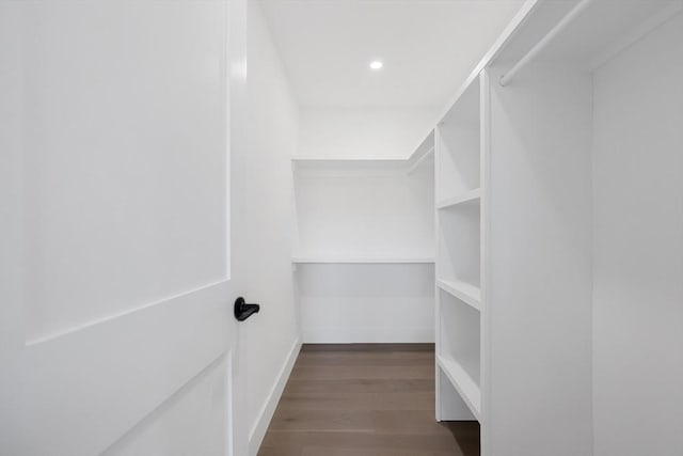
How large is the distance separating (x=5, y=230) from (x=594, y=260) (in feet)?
5.08

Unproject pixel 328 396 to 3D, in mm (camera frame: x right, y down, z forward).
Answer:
(-94, 1185, 2049)

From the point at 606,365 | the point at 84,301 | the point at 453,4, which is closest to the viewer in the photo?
the point at 84,301

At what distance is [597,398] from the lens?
1.09 metres

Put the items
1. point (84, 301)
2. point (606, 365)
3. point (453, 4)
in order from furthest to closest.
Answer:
point (453, 4) > point (606, 365) > point (84, 301)

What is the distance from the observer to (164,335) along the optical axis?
54 centimetres

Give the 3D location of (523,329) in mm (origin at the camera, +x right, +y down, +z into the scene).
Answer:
(694, 387, 1112)

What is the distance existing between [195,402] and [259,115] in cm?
146

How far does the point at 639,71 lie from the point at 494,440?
138 centimetres

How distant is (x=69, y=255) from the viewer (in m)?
0.38

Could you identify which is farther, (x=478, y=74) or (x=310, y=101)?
(x=310, y=101)

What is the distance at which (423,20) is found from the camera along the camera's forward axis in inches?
71.4

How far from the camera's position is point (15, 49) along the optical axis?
32 centimetres

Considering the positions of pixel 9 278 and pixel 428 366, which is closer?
pixel 9 278

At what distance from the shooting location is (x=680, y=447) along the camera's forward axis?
0.85m

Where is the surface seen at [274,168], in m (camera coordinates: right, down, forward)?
(-0.47, -0.42, 2.06)

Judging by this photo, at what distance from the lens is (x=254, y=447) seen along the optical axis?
4.87 feet

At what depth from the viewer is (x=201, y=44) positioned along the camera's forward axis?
2.23 feet

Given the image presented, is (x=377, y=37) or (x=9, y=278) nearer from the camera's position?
(x=9, y=278)

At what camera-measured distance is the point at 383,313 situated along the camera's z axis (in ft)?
10.1

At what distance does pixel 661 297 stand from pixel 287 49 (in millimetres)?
2360

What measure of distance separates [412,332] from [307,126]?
242 cm

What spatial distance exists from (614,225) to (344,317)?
242 centimetres
